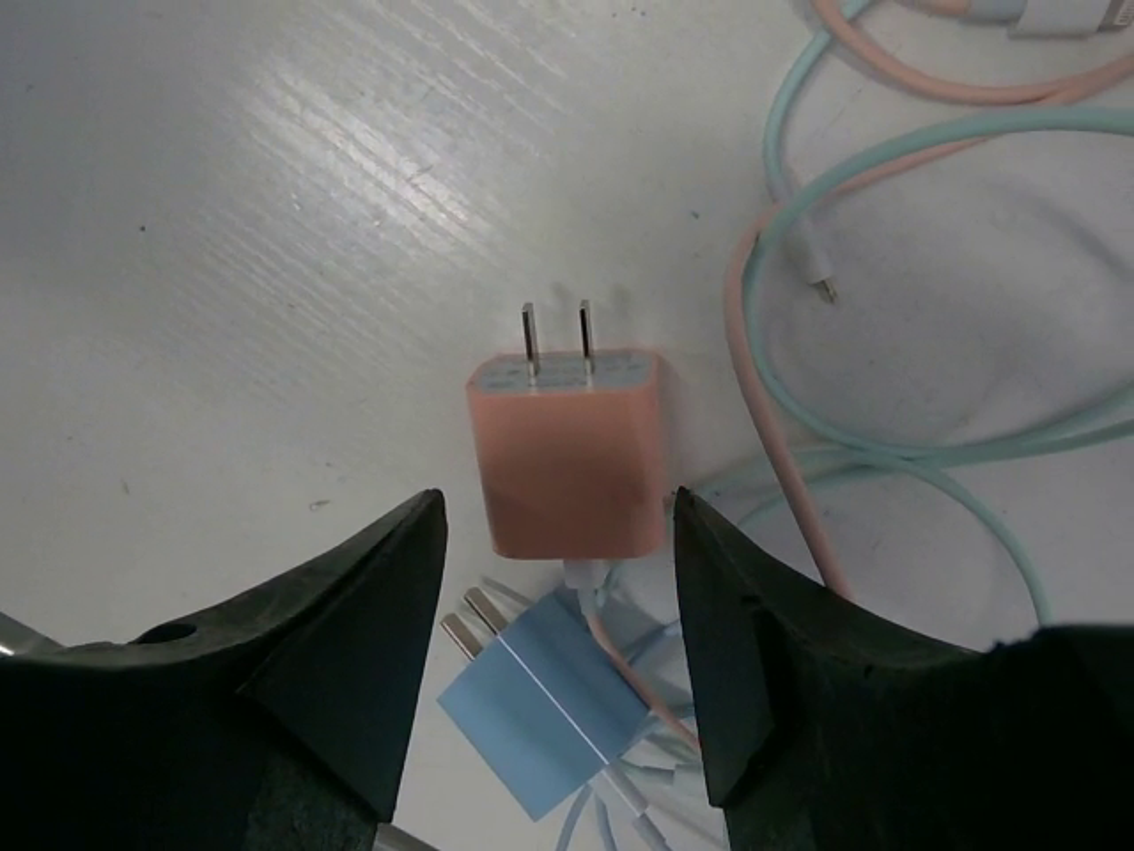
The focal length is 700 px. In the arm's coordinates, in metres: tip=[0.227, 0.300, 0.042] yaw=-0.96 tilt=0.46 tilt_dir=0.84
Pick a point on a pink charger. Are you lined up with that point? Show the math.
Pink charger: at (567, 452)
Where the gripper would land: (558, 502)
Offset right in the image ≈ 0.002 m
Offset up in the image ≈ 0.012 m
Image right, in the arm's axes = (cos(yaw), sin(yaw)) = (cos(-0.96), sin(-0.96)) = (0.574, -0.819)
Image up, in the arm's axes = (-sin(yaw), cos(yaw)) = (0.819, 0.574)
Move = offset right × image right + offset up × image up = 0.002 × (0.574, -0.819) + 0.012 × (0.819, 0.574) = (0.011, 0.005) m
Goal = tip + move = (0.227, 0.300) + (0.011, 0.005) = (0.238, 0.305) m
Distance to move = √(0.011² + 0.005²) = 0.012 m
Lined up (within 0.02 m)? 0.012 < 0.02, so yes
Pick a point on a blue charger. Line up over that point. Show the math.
Blue charger: at (541, 710)
Where the gripper would land: (558, 502)
Offset right in the image ≈ -0.006 m
Offset up in the image ≈ -0.062 m
Image right, in the arm's axes = (cos(yaw), sin(yaw)) = (cos(-0.96), sin(-0.96)) = (0.574, -0.819)
Image up, in the arm's axes = (-sin(yaw), cos(yaw)) = (0.819, 0.574)
Move = offset right × image right + offset up × image up = -0.006 × (0.574, -0.819) + (-0.062) × (0.819, 0.574) = (-0.054, -0.031) m
Goal = tip + move = (0.227, 0.300) + (-0.054, -0.031) = (0.173, 0.269) m
Distance to move = √((-0.054)² + (-0.031)²) = 0.062 m
Lined up already (within 0.02 m)? 0.062 ≥ 0.02, so no
